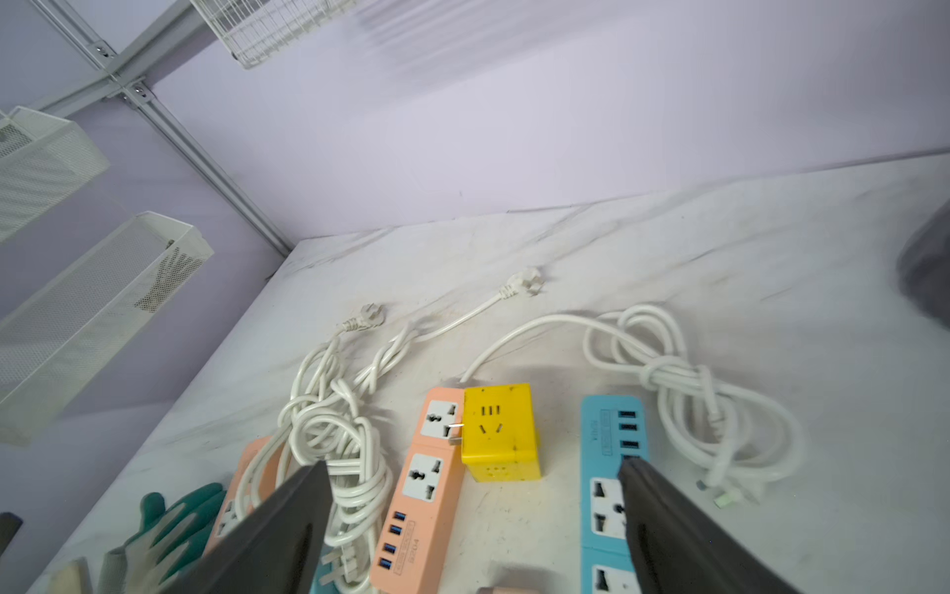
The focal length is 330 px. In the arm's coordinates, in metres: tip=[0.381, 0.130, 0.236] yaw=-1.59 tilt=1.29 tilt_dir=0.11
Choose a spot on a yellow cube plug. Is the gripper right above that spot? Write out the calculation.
Yellow cube plug: pixel (499, 436)
Where the gripper would land: (584, 582)
Offset right in the picture ≈ -0.045 m
Offset up in the picture ≈ 0.086 m
Picture right, in the arm's axes = (cos(yaw), sin(yaw)) = (cos(-1.59), sin(-1.59)) = (-0.019, -1.000)
Picture up, in the arm's axes = (-sin(yaw), cos(yaw)) = (1.000, -0.019)
Move = offset right × picture right + offset up × picture up = -0.045 × (-0.019, -1.000) + 0.086 × (1.000, -0.019) = (0.087, 0.043) m
Target = tip + move = (0.381, 0.130) + (0.087, 0.043) = (0.468, 0.173) m
Distance to move = √(0.087² + 0.043²) = 0.097 m
Lined up (within 0.02 m)? 0.097 ≥ 0.02, so no
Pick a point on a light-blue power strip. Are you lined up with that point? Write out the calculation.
Light-blue power strip: pixel (611, 415)
Where the gripper would land: (584, 582)
Offset right in the picture ≈ 0.044 m
Offset up in the picture ≈ 0.098 m
Picture right, in the arm's axes = (cos(yaw), sin(yaw)) = (cos(-1.59), sin(-1.59)) = (-0.019, -1.000)
Picture up, in the arm's axes = (-sin(yaw), cos(yaw)) = (1.000, -0.019)
Move = offset right × picture right + offset up × picture up = 0.044 × (-0.019, -1.000) + 0.098 × (1.000, -0.019) = (0.097, -0.046) m
Target = tip + move = (0.381, 0.130) + (0.097, -0.046) = (0.478, 0.084) m
Distance to move = √(0.097² + (-0.046)²) = 0.107 m
Lined up (within 0.02 m)? 0.107 ≥ 0.02, so no
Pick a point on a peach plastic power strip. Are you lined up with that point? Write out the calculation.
Peach plastic power strip: pixel (417, 528)
Where the gripper would land: (584, 582)
Offset right in the picture ≈ -0.132 m
Offset up in the picture ≈ 0.038 m
Picture right, in the arm's axes = (cos(yaw), sin(yaw)) = (cos(-1.59), sin(-1.59)) = (-0.019, -1.000)
Picture up, in the arm's axes = (-sin(yaw), cos(yaw)) = (1.000, -0.019)
Move = offset right × picture right + offset up × picture up = -0.132 × (-0.019, -1.000) + 0.038 × (1.000, -0.019) = (0.041, 0.131) m
Target = tip + move = (0.381, 0.130) + (0.041, 0.131) = (0.422, 0.261) m
Distance to move = √(0.041² + 0.131²) = 0.137 m
Lined up (within 0.02 m)? 0.137 ≥ 0.02, so no
